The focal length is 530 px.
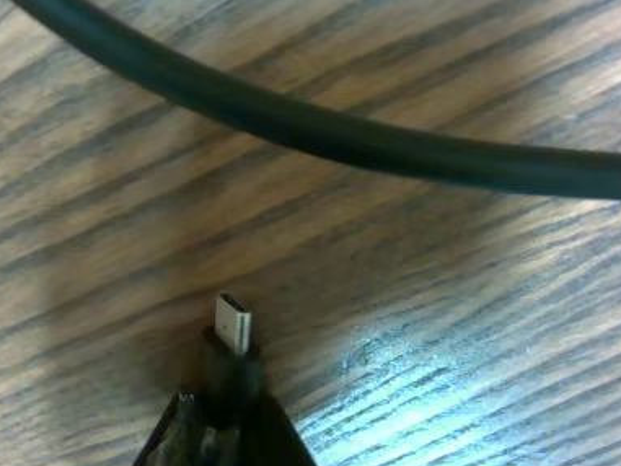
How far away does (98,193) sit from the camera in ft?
0.269

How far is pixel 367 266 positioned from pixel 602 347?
4.3cm

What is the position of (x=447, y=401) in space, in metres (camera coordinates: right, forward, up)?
(0.024, 0.099, -0.030)

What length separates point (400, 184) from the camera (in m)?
0.084

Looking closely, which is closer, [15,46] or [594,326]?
[15,46]

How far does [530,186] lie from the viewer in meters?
0.084

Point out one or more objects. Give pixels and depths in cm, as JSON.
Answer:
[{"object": "charger", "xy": [232, 326], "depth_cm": 8.8}]

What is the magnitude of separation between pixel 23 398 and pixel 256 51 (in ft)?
0.251

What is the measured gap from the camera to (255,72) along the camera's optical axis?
77mm

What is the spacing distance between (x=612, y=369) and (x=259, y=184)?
69 millimetres

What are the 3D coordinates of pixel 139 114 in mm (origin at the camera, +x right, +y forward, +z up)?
(-26, 78, 18)

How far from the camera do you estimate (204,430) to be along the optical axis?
77 mm

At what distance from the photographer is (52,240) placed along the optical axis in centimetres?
8.4

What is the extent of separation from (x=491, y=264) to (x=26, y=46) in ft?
0.263

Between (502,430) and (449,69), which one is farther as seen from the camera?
(502,430)

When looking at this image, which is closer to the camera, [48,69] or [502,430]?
[48,69]

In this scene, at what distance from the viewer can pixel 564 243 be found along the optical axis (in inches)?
3.52

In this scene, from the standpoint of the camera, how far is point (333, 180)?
0.274 feet
